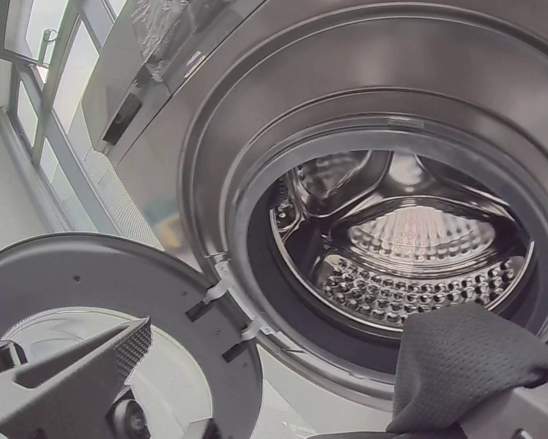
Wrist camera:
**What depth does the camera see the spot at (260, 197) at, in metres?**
0.253 m

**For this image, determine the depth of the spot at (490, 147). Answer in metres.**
0.135 m

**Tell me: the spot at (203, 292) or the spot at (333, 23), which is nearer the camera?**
the spot at (333, 23)

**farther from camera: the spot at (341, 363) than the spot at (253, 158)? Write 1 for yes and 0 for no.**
1

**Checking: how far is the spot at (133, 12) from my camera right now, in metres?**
0.203 m

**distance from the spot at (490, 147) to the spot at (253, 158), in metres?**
0.179 m

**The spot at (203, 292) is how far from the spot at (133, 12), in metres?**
0.321 m

